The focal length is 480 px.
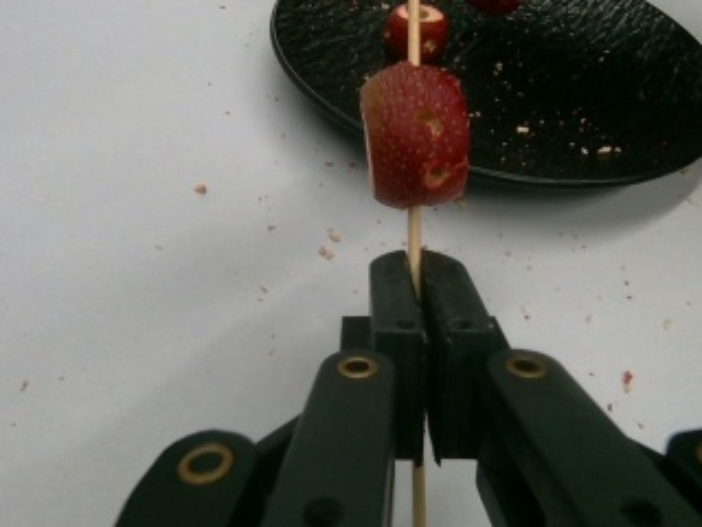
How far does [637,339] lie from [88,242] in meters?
0.183

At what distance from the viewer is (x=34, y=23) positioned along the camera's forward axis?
9.52 inches

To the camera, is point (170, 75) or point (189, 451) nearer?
point (189, 451)

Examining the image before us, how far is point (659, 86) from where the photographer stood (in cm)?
21.9

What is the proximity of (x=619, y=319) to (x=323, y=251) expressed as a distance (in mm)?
102

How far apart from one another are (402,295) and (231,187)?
11.2cm

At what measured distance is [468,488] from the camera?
11.5cm

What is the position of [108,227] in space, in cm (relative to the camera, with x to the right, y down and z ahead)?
(-8.3, -1.2, 16.5)

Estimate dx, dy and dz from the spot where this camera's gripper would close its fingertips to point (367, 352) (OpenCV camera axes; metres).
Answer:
(-0.010, 0.007, -0.038)

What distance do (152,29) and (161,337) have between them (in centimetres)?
18.2

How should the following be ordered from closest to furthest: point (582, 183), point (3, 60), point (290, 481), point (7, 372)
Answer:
point (290, 481), point (7, 372), point (582, 183), point (3, 60)

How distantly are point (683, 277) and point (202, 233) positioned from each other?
0.172m

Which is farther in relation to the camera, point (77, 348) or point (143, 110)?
point (143, 110)

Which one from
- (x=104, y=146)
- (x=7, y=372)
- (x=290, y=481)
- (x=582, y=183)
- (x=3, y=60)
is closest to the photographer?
(x=290, y=481)

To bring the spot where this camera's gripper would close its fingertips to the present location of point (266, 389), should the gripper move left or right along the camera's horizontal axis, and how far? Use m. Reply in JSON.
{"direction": "left", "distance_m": 0.036}

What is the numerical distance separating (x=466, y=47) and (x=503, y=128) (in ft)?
0.223

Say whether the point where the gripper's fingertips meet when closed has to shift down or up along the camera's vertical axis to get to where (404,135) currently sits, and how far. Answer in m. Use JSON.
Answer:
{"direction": "up", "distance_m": 0.031}

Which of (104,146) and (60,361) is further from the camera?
(104,146)

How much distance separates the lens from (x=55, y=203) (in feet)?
0.558

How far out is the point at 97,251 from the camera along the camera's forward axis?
6.24 inches

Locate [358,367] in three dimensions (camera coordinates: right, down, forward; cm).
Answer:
(0.1, 1.6, 7.4)

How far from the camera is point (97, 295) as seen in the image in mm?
149

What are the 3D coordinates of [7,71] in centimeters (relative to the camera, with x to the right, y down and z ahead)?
(-15.4, -8.6, 21.6)

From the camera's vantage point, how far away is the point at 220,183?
0.595 ft

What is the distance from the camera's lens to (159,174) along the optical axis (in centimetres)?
18.2

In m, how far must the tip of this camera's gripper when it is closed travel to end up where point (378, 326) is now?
0.035

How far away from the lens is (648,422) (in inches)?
5.29
